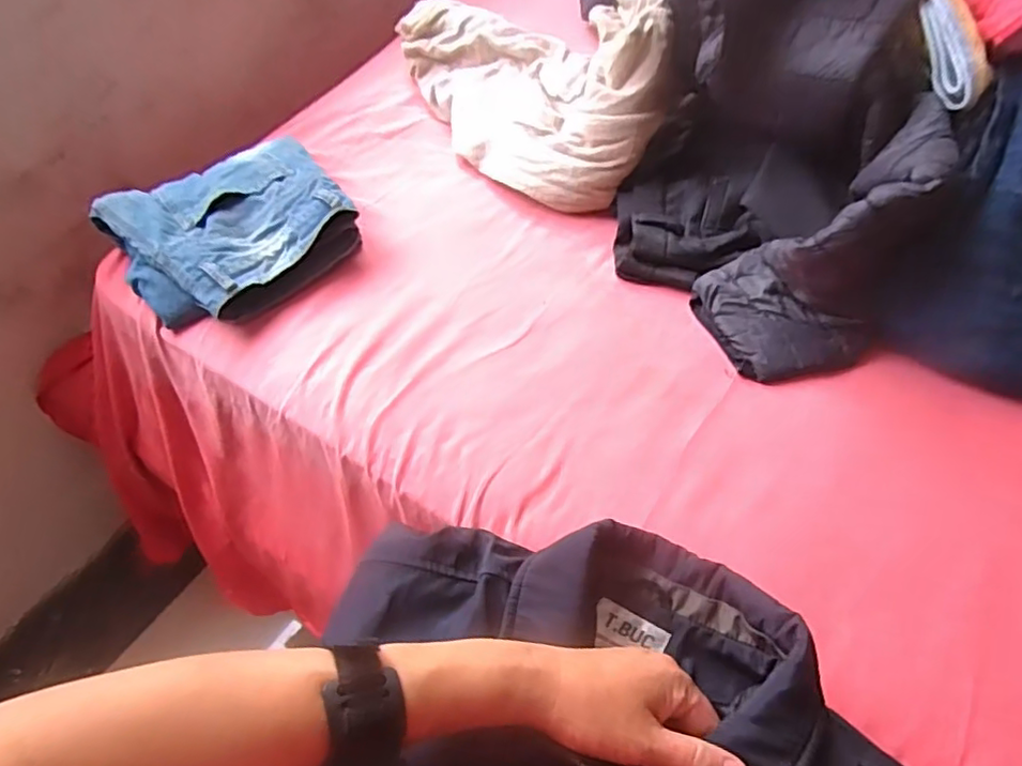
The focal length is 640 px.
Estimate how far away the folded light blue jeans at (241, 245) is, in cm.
72.6
